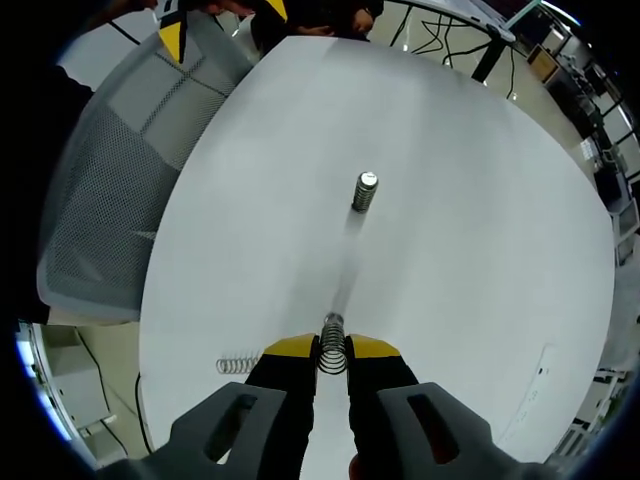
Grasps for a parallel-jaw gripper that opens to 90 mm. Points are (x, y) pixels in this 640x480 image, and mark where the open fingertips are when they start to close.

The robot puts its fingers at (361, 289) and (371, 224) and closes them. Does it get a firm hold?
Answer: No

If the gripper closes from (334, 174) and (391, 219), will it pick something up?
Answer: Yes

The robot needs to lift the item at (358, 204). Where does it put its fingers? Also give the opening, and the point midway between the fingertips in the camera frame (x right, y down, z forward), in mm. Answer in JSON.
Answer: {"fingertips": [[341, 188], [383, 203]], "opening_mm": 37, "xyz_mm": [29, -40, 170]}

